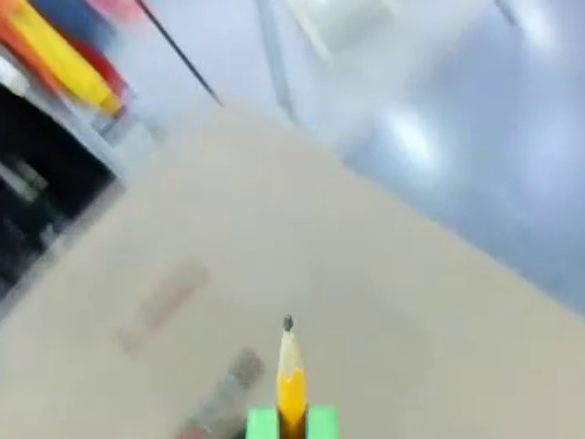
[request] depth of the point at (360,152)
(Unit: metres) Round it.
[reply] 2.25 m
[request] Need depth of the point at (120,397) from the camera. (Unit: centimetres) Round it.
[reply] 67 cm
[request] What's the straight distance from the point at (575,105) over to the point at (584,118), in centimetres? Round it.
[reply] 7 cm
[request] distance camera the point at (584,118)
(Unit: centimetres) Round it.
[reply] 179 cm
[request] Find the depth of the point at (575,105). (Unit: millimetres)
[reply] 1838 mm
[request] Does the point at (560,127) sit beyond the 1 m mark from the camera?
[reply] yes
